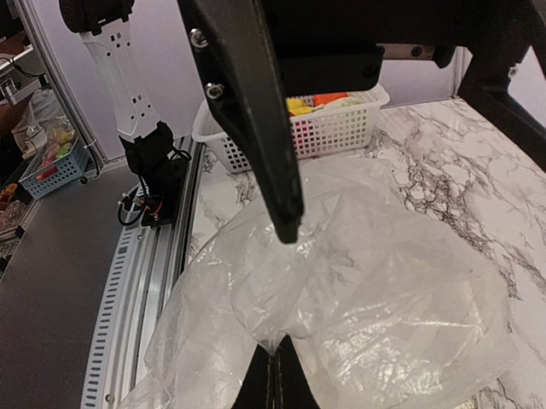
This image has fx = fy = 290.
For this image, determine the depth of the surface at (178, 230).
473 mm

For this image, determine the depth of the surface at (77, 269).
453 mm

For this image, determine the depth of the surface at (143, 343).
328 mm

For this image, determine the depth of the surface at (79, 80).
584 mm

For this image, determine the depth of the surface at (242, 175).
544 mm

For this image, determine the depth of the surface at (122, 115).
407 mm

